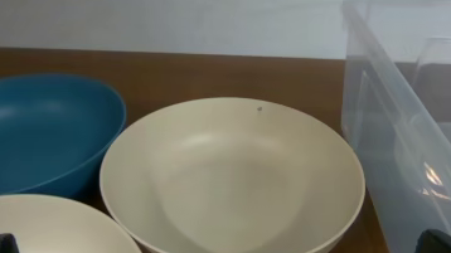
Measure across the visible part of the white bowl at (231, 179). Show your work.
Real size ≈ 18.4 cm
Opposite edges: (102, 192), (364, 192)
Apparent size = 364 - 102 = 262 px
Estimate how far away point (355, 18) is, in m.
0.286
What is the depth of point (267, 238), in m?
0.313
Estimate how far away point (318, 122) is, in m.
0.367
